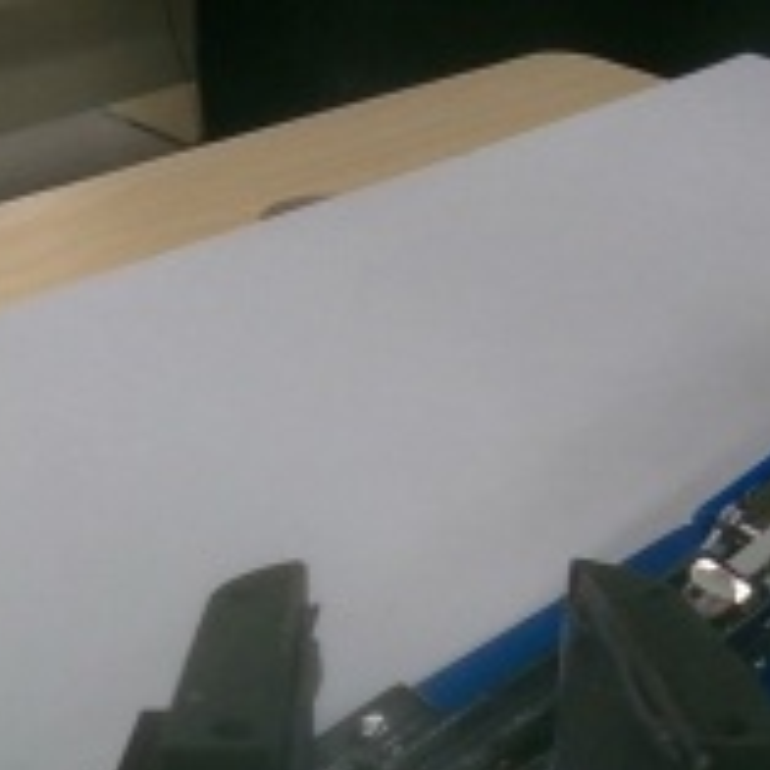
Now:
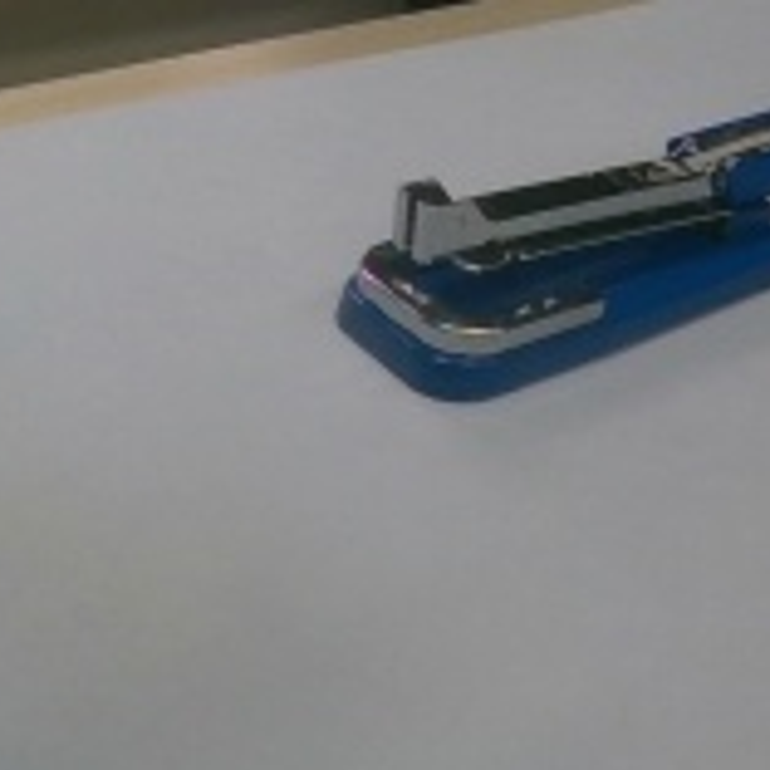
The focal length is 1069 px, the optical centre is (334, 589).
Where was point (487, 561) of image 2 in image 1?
out of view
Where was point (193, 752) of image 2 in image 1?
out of view
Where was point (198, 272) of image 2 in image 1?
out of view
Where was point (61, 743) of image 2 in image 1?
out of view
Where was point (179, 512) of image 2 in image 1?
out of view
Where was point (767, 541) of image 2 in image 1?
out of view
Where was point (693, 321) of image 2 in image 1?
out of view
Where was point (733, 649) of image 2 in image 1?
out of view
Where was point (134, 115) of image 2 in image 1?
out of view
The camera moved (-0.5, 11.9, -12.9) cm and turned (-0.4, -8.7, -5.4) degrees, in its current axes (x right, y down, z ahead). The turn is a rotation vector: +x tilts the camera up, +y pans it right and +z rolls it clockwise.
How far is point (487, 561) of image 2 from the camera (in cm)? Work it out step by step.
Match in image 1: out of view, so can't triangulate
Estimated depth ~ 21.8 cm
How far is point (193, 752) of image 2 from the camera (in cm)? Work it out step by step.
Match in image 1: out of view, so can't triangulate
Estimated depth ~ 18.2 cm
